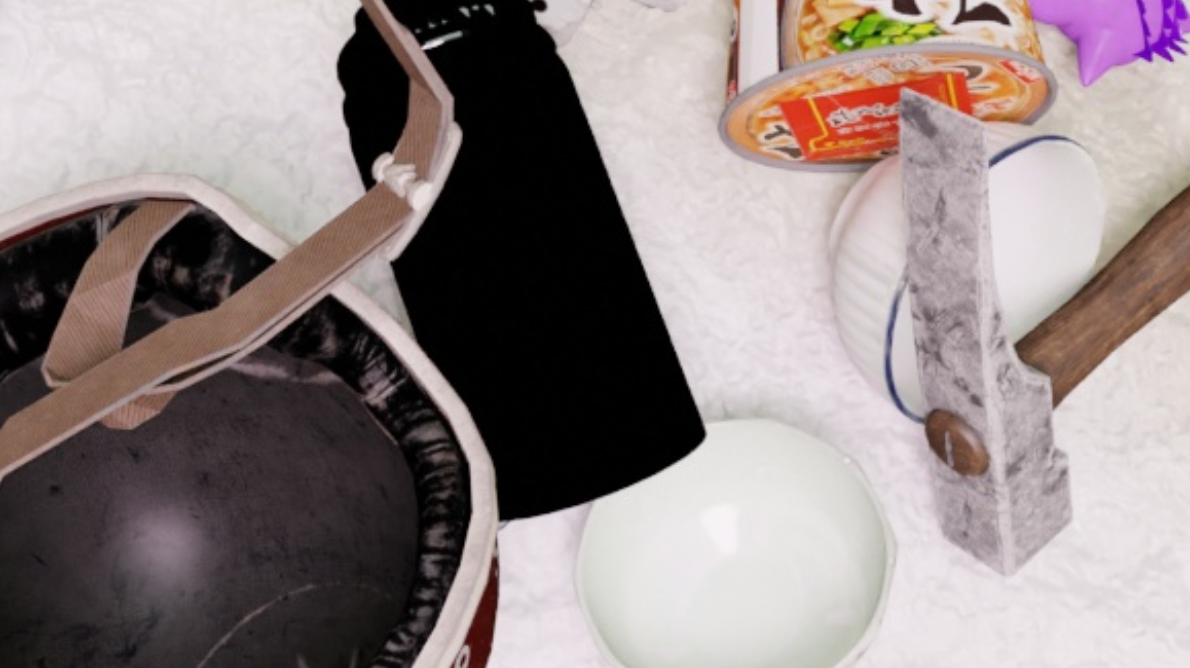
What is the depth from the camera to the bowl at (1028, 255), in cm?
71.8
